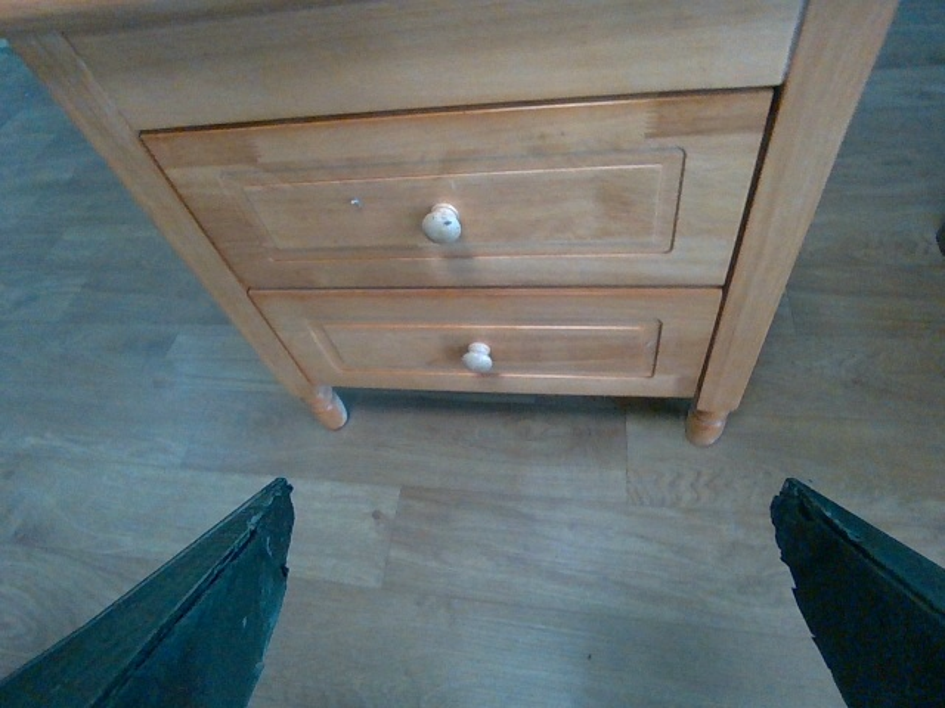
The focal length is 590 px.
To line up with the drawer knob at (440, 224), the gripper must shift left.
